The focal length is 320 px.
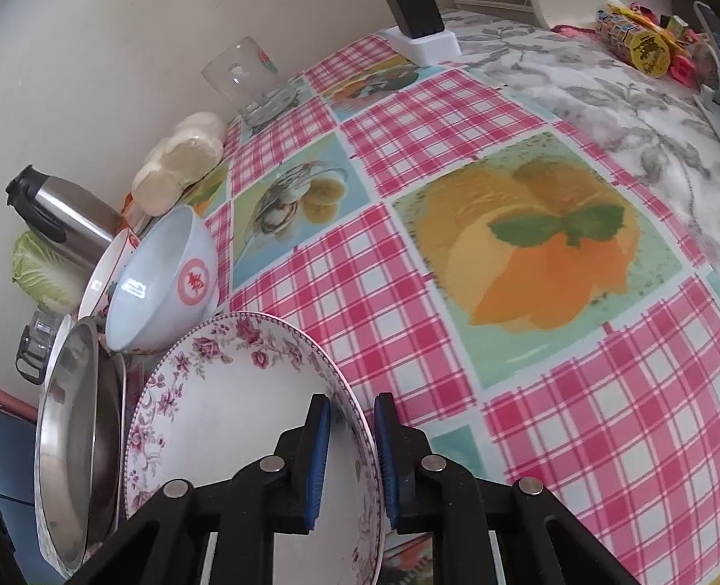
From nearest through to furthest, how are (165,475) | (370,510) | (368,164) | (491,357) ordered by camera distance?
(370,510) < (491,357) < (165,475) < (368,164)

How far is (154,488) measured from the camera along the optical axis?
5.47 inches

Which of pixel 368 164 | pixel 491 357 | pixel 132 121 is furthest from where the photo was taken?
pixel 132 121

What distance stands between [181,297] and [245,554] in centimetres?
14.9

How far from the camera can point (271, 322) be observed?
5.39 inches

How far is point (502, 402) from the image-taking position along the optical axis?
104 mm

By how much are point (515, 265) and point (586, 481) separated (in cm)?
9.3

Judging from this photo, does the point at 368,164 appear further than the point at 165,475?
Yes

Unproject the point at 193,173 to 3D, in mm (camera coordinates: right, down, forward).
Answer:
(-216, -162, 355)

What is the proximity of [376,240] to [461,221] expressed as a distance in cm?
4.6

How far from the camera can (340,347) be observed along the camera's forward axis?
14.8cm

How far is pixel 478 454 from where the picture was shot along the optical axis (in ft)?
0.32

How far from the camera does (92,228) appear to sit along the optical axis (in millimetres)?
385

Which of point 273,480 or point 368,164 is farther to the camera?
point 368,164

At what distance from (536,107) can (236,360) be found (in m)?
0.25

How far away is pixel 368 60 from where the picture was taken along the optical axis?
1.082 ft

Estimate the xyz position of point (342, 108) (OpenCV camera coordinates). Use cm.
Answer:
(-1.5, -17.7, 26.8)

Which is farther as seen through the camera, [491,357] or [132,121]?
[132,121]

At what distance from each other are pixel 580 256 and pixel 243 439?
7.20 inches

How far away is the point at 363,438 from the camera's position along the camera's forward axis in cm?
9.7

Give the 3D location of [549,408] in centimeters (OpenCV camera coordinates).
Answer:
(6.9, 4.0, 9.4)

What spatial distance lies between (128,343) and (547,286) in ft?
0.71

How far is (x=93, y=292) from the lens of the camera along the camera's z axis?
0.869ft
